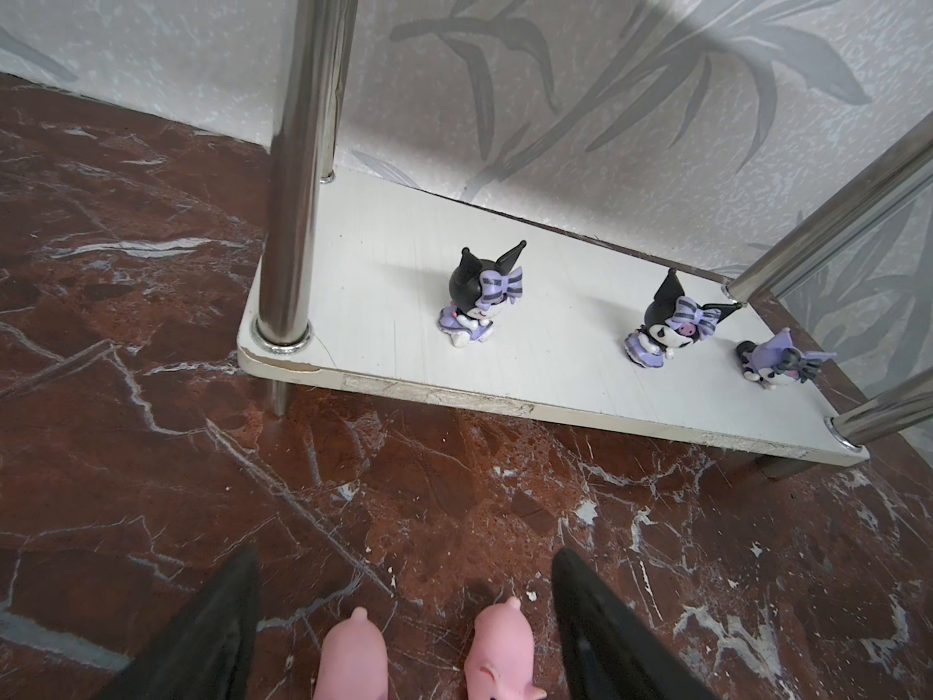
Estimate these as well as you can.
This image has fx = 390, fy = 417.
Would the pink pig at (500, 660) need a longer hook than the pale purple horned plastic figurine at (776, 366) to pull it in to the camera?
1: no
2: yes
1
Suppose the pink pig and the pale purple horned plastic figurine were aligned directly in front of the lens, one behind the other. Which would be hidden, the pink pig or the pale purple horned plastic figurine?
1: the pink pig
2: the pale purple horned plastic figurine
2
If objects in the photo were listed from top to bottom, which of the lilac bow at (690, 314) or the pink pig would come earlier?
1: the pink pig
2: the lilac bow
2
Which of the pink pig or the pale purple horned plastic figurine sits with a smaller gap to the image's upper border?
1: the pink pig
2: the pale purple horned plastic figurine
2
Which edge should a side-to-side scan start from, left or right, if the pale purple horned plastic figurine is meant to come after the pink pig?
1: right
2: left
2
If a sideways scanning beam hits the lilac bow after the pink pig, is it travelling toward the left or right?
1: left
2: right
2
